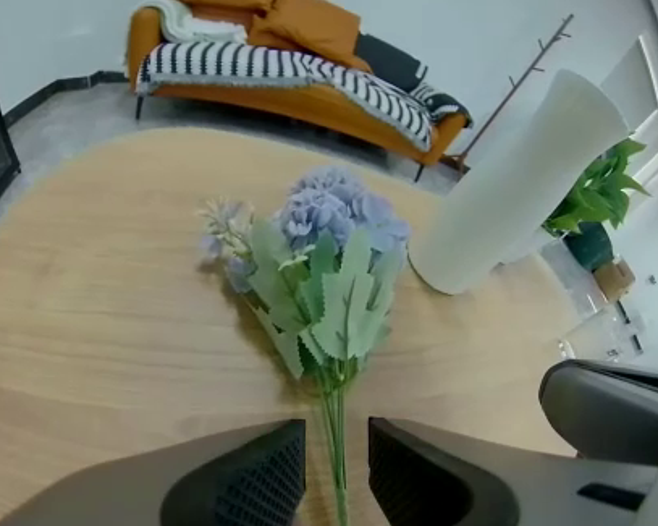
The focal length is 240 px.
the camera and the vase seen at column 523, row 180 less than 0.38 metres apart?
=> yep
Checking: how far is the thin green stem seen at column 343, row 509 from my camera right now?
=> about 0.097 metres
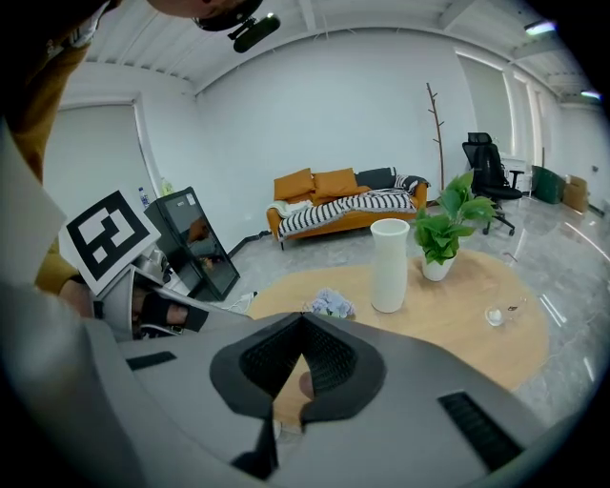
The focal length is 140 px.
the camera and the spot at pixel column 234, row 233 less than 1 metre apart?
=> nope
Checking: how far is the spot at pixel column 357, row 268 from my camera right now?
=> about 0.525 metres
